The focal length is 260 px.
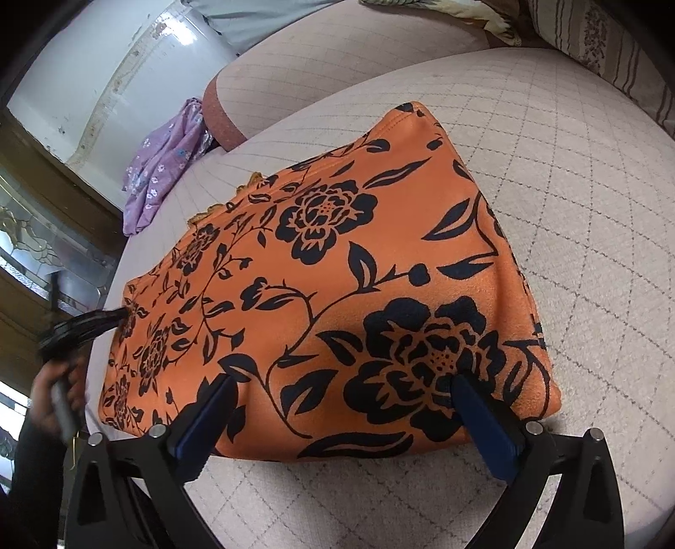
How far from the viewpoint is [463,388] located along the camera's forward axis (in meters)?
0.088

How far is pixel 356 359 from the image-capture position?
0.118 metres

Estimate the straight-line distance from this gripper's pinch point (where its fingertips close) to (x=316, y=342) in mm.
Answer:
19

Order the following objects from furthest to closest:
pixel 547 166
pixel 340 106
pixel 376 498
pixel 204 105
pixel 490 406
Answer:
pixel 204 105
pixel 340 106
pixel 547 166
pixel 376 498
pixel 490 406

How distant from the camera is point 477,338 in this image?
10.0cm

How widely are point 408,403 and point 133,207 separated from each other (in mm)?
862

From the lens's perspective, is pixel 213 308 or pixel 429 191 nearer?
pixel 429 191

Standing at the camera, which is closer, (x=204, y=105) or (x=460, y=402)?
(x=460, y=402)

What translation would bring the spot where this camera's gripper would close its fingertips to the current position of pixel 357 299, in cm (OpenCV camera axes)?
(0.7, -3.5, 0.3)

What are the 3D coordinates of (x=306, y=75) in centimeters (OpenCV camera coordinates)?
(-7.4, -46.3, 40.3)

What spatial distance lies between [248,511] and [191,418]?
11.2cm

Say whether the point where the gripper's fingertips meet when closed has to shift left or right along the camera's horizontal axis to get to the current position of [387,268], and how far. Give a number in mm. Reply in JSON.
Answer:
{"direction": "right", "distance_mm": 22}

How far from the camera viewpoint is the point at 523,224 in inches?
5.24

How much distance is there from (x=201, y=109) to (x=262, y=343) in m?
0.742

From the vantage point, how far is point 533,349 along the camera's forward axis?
0.085 m

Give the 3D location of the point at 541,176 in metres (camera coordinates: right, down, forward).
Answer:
(0.148, -0.089, 0.138)

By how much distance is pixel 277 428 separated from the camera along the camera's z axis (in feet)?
0.381

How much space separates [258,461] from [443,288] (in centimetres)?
15.0

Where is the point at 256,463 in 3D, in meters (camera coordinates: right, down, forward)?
(-0.055, 0.108, 0.138)

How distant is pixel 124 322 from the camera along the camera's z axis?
0.962 ft

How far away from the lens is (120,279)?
1.757 feet

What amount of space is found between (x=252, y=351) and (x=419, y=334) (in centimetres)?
9.2

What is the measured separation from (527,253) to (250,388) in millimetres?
175

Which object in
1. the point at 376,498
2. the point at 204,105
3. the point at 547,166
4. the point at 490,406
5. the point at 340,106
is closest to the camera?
the point at 490,406

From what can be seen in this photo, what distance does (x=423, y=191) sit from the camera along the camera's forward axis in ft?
0.462

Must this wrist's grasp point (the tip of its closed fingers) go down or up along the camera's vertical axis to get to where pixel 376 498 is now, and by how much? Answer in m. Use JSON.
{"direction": "down", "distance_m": 0.065}
